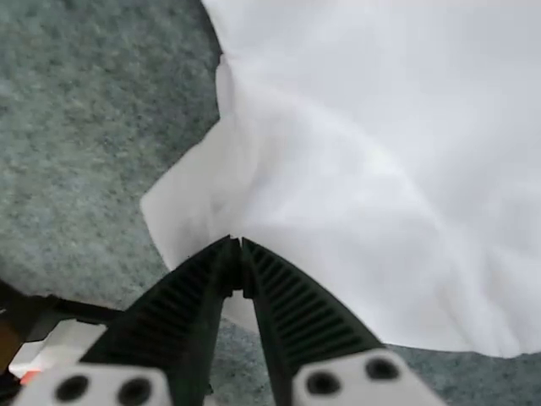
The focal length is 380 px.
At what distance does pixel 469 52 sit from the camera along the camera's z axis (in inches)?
3.78

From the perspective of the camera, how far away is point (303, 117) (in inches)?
4.35

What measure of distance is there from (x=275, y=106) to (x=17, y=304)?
0.157 metres

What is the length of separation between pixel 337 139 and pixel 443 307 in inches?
3.27

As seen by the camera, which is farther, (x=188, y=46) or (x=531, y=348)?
(x=531, y=348)

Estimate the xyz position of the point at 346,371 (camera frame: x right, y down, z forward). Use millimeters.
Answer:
(16, 34, 76)

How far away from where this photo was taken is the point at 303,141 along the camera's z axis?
11.4 centimetres

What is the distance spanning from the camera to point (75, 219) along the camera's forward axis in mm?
146

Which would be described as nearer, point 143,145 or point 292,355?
point 292,355

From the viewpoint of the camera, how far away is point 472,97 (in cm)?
10.4

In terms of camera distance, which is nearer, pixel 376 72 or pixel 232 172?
pixel 376 72

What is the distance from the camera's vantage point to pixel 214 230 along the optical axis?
138 mm

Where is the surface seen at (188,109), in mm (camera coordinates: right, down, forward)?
(-23, -26, 115)

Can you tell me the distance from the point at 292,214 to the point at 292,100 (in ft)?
0.129

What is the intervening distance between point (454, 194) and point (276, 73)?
0.221 feet

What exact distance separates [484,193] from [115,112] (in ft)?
0.381

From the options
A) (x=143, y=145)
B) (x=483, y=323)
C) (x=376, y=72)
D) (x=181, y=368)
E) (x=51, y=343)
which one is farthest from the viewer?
(x=51, y=343)

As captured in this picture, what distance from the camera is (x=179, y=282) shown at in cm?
10.8

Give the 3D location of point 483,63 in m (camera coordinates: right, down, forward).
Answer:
(0.055, -0.034, 0.097)

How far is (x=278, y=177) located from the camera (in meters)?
0.122

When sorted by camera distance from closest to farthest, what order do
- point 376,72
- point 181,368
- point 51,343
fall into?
point 181,368 → point 376,72 → point 51,343

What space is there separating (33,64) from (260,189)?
0.075 meters

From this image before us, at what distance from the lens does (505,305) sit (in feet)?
0.459
